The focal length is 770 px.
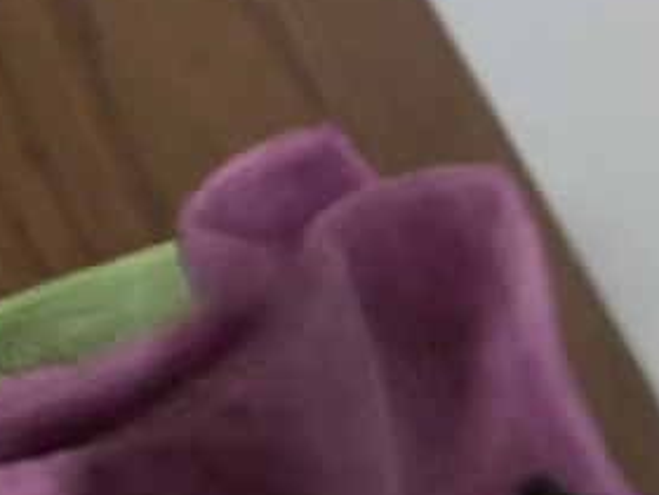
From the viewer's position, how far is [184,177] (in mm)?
187

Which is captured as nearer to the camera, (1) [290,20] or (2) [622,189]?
(1) [290,20]

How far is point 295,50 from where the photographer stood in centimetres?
22.1

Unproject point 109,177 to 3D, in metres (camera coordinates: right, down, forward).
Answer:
(-0.052, -0.016, 0.176)

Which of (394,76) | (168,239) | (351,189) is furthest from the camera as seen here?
(394,76)

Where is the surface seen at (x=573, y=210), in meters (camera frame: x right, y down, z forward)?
(0.084, -0.013, 0.272)

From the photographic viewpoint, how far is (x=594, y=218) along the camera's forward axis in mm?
271

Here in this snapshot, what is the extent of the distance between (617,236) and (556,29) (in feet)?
0.242

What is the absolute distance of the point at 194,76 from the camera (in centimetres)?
19.8

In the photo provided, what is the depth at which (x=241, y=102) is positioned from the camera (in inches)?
8.03

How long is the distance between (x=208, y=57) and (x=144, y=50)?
0.059ft

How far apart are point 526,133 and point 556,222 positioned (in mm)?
33

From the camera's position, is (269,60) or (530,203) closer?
(269,60)

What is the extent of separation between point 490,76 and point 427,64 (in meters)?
0.029

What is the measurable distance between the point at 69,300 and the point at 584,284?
0.581 feet

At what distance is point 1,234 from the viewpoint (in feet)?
0.517

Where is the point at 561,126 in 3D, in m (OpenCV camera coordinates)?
(0.080, -0.042, 0.271)

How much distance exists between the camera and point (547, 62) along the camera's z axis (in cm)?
26.8

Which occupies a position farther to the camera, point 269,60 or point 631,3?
point 631,3

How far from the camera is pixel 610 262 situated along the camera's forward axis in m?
0.271

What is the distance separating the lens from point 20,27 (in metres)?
0.174

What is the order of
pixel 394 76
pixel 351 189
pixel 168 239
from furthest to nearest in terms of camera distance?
pixel 394 76 → pixel 351 189 → pixel 168 239

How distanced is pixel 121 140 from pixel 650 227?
0.595ft
